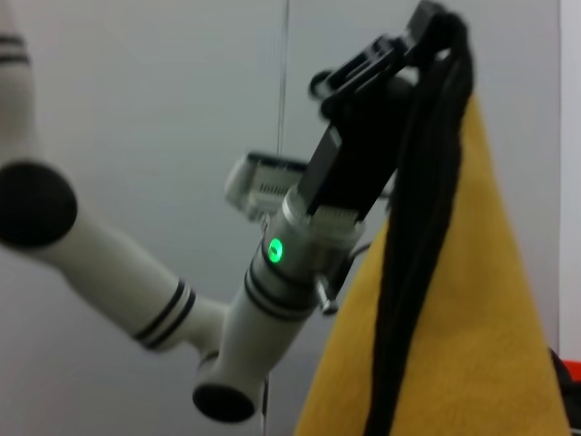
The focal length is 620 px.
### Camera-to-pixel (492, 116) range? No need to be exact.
87 cm

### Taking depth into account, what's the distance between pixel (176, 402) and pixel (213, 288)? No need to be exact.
14 cm

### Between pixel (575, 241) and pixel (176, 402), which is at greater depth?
pixel (575, 241)

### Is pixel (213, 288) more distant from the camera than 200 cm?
no

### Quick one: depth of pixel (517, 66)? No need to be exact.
89 cm

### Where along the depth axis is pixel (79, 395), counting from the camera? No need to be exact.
71 cm

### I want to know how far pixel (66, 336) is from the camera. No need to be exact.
71 cm

